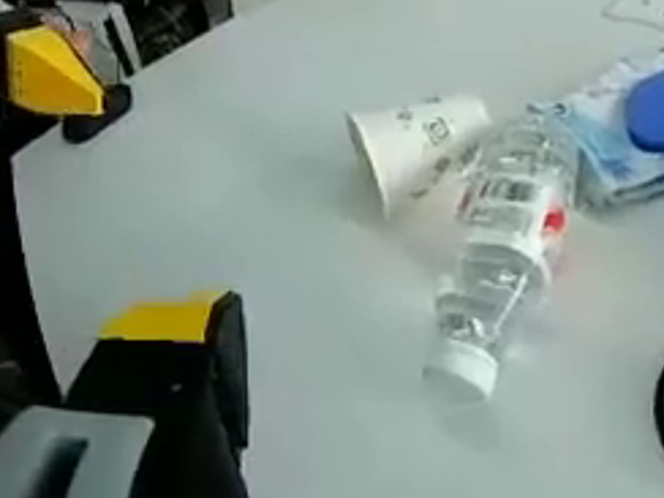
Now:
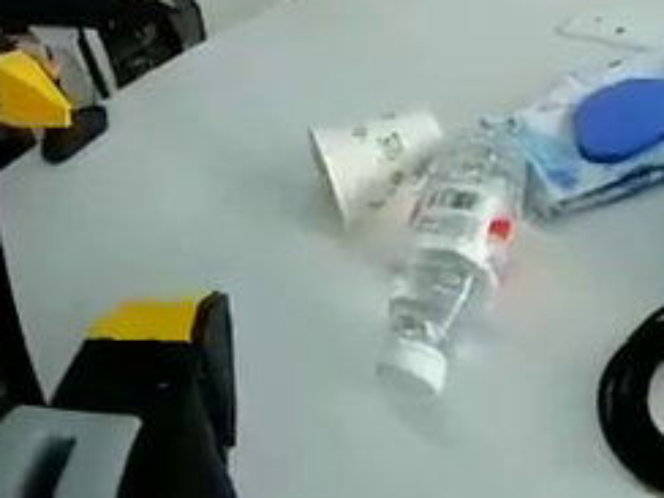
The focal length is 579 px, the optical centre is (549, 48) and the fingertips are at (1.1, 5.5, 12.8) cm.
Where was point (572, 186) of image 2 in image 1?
[626, 176]
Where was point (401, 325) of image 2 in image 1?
[449, 324]
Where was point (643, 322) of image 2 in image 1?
out of view
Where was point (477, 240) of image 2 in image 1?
[532, 235]
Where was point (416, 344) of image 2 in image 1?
[466, 346]
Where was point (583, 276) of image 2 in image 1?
[637, 271]
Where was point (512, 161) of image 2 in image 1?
[565, 149]
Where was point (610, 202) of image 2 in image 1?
out of view
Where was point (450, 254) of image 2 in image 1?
[503, 249]
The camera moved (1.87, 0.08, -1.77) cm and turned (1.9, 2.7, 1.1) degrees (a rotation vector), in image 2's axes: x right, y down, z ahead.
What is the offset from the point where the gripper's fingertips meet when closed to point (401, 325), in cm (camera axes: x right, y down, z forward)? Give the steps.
In image 1: (449, 324)
Lens distortion: too large to triangulate
Depth ≈ 26.9 cm
Right of the camera ≈ -7.7 cm
Down from the camera ≈ 14.4 cm
From the fingertips = (right, down, depth) - fingertips = (-7.7, 14.4, 26.9) - (1.1, 5.5, 12.8) = (-8.8, 8.9, 14.1) cm
Between the fingers? no
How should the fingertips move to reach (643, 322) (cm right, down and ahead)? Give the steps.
In image 1: out of view, so can't triangulate
Depth ≈ 26.9 cm
Right of the camera ≈ 4.8 cm
Down from the camera ≈ 14.0 cm
From the fingertips = (right, down, depth) - fingertips = (4.8, 14.0, 26.9) - (1.1, 5.5, 12.8) = (3.7, 8.5, 14.1) cm
Between the fingers? no
